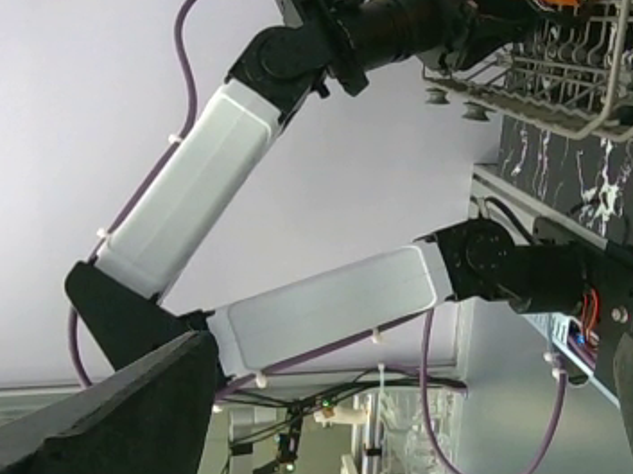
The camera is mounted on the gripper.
distance from camera to the surface at [587, 33]? Tell me briefly.
61.5 cm.
distance from camera to the surface at [60, 237]? Tell me briefly.
86.7 cm.
distance from camera to the surface at [409, 277]? Tell me briefly.
56.7 cm.
distance from camera to the surface at [113, 101]? Tell me briefly.
82.6 cm.
distance from camera to the surface at [140, 433]? Tell me briefly.
11.2 cm.
